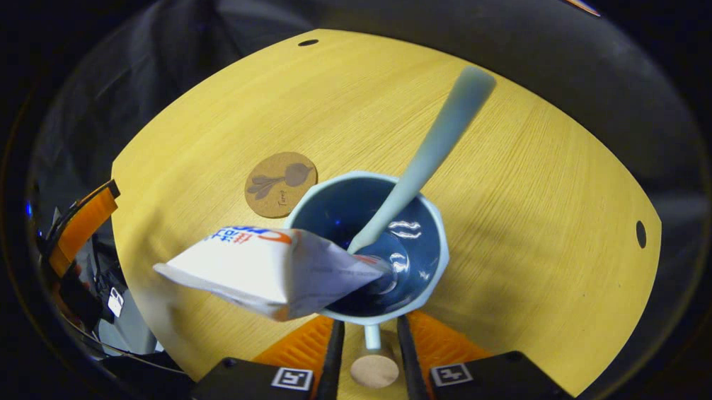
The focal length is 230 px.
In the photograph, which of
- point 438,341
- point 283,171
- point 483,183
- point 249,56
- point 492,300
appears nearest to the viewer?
point 438,341

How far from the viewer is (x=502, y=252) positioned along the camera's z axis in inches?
7.49

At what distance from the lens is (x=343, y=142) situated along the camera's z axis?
0.902ft

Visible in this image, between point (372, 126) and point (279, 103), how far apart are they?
0.560 ft

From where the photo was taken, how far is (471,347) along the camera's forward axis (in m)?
0.072

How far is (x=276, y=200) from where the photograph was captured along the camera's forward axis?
24.5 centimetres

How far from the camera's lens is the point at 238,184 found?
265 mm

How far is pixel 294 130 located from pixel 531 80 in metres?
0.456

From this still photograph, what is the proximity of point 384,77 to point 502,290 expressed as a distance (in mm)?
393

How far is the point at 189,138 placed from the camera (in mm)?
329

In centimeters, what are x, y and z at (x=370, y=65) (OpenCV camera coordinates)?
(2.3, -29.5, 36.5)

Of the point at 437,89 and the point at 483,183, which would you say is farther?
the point at 437,89

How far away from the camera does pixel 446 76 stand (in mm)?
334

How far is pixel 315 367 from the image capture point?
67mm

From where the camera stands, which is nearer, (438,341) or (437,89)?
(438,341)

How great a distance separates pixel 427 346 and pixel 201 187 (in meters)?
0.334

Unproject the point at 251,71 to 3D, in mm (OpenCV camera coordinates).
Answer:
(-252, -350, 414)

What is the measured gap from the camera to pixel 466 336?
157mm

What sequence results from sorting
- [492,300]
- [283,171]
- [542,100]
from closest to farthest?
[492,300] → [283,171] → [542,100]

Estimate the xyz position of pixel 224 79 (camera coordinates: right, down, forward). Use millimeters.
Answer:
(-335, -348, 421)

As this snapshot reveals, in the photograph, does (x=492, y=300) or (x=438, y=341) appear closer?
(x=438, y=341)

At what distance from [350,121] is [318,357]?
0.293m

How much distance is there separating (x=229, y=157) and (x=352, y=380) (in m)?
0.344
